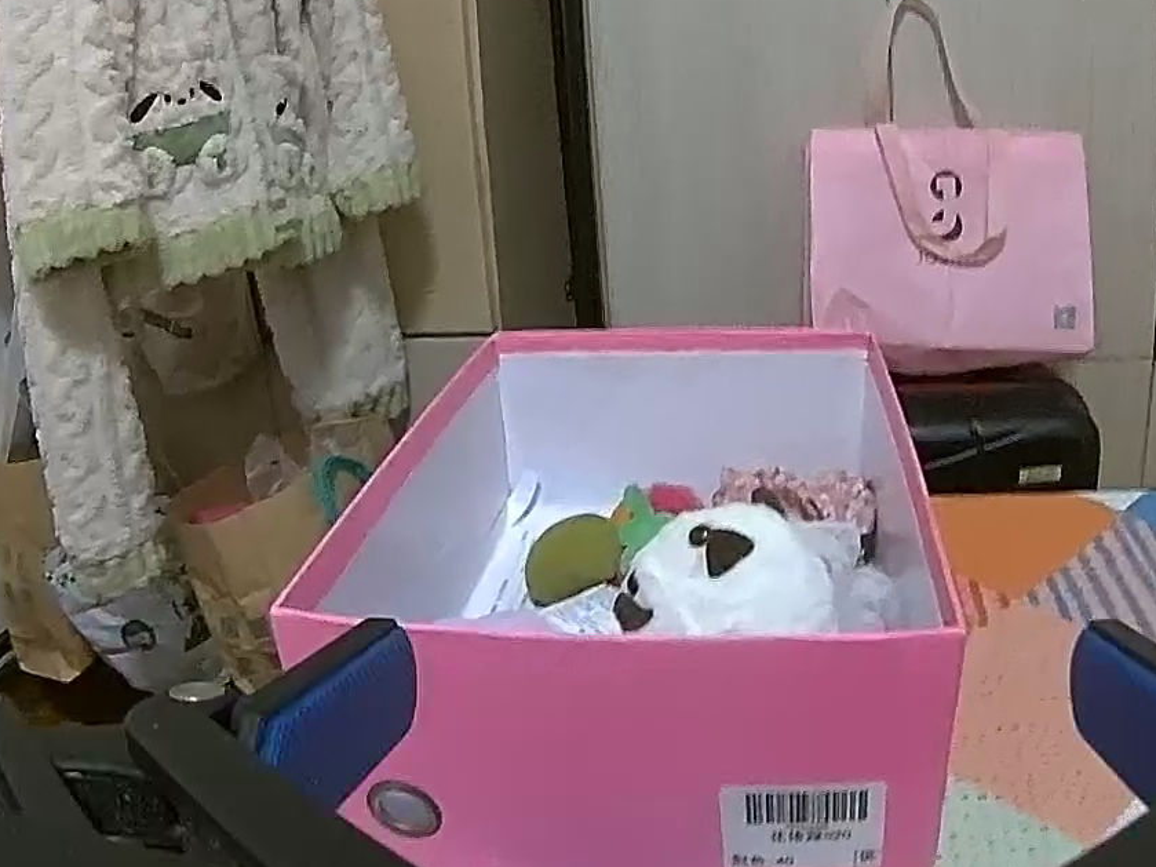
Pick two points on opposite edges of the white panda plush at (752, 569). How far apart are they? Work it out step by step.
Physical size ~ 7.2 cm
Edge pixels: (628, 569), (831, 569)
Size in the image = 831 - 628 = 203 px
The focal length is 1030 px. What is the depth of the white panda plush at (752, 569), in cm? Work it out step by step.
Distance from the camera = focal length * physical size / size in the image = 1030 * 7.2 / 203 = 36.5 cm
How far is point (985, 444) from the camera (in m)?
1.048
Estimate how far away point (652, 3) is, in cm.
111.9
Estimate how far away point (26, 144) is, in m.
0.725
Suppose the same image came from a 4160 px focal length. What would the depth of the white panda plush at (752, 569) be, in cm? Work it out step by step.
Distance from the camera = focal length * physical size / size in the image = 4160 * 7.2 / 203 = 147.5 cm
